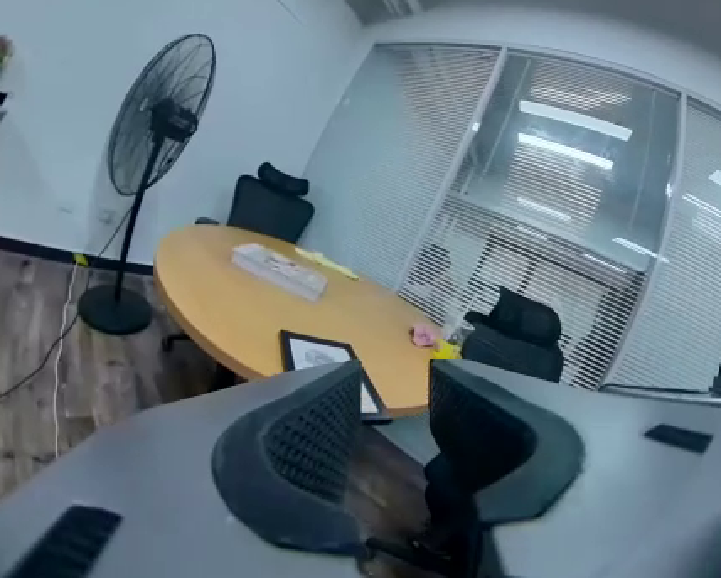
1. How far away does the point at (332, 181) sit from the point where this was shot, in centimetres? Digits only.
159.6
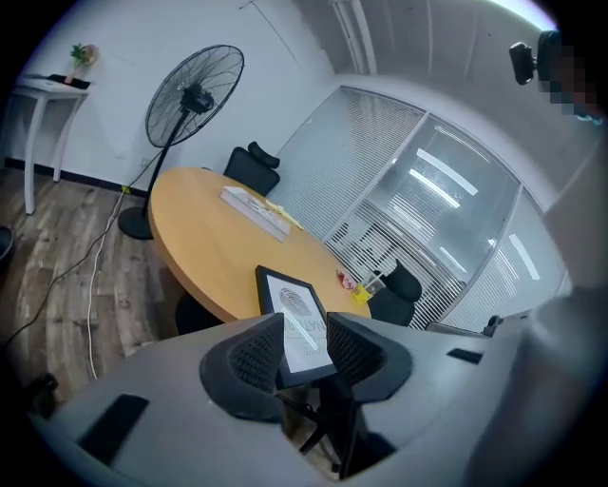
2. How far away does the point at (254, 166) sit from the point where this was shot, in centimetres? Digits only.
119.7
